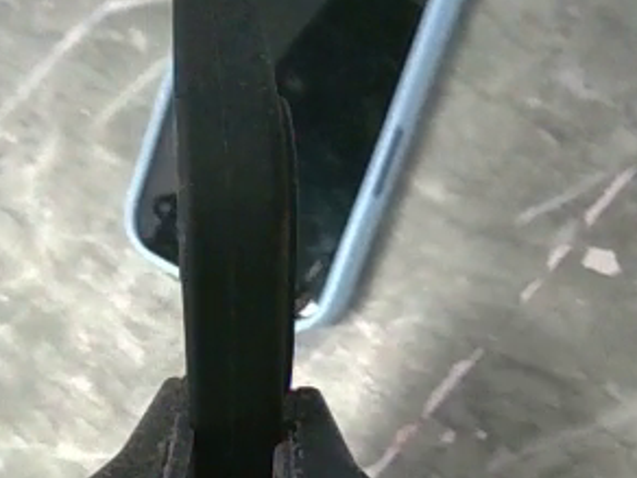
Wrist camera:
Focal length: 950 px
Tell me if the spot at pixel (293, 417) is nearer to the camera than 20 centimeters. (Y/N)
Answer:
Y
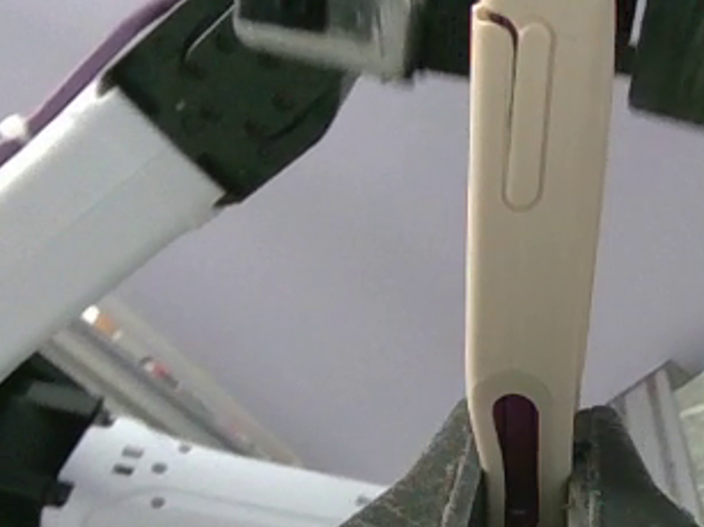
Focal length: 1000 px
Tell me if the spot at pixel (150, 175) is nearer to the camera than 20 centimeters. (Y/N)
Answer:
N
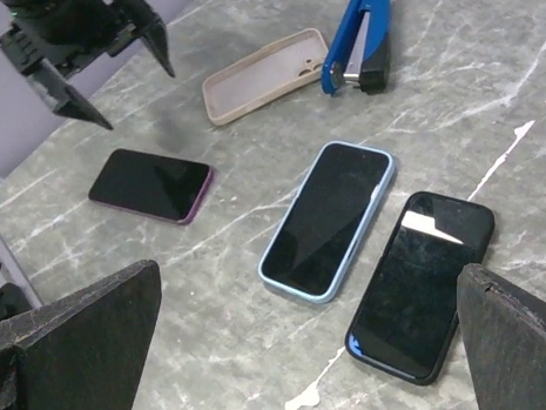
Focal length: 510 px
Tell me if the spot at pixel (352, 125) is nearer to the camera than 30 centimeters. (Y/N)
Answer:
N
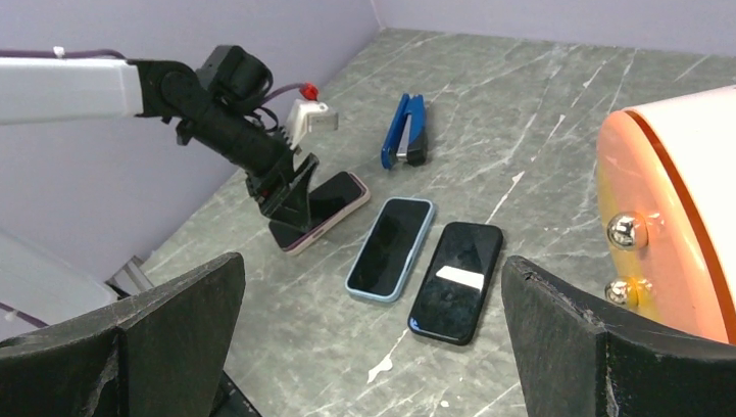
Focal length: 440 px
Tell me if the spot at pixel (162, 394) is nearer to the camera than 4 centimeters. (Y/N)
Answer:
N
